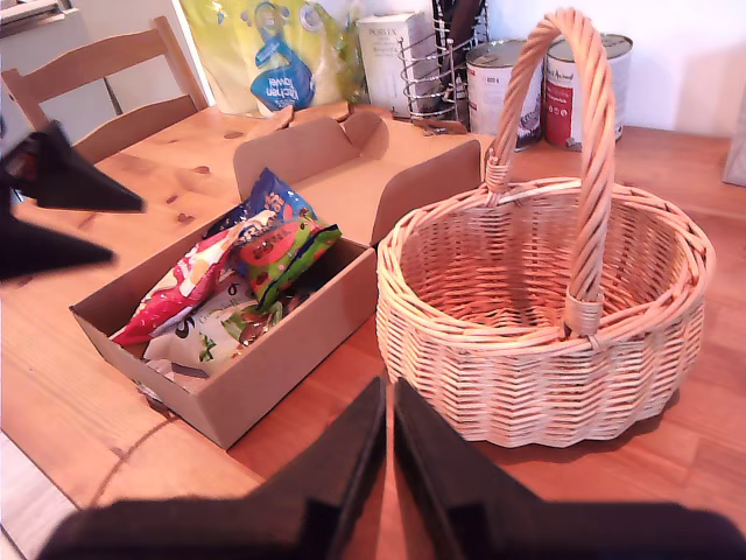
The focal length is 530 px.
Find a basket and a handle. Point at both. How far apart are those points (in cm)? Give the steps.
Basket: at (542, 302), depth ≈ 46.3 cm
Handle: at (584, 302), depth ≈ 27.2 cm
Gap in the image plane ≈ 3.8 cm
Depth gap = 46.3 - 27.2 = 19.1 cm
Distance = √(gap in the image plane² + depth gap²) = √(3.8² + 19.1²) = 19.5 cm
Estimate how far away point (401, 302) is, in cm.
32.4
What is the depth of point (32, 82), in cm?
94.4
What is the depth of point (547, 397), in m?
0.317
